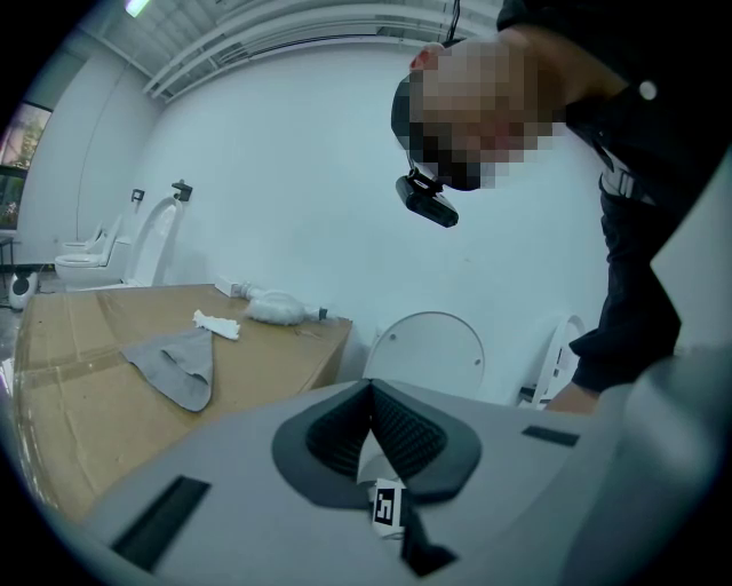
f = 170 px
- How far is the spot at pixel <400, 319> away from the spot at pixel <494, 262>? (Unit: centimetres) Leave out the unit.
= 50.8
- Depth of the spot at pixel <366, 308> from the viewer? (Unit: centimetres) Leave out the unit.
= 67.0
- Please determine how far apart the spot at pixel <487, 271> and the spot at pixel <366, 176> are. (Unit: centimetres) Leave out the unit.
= 63.4
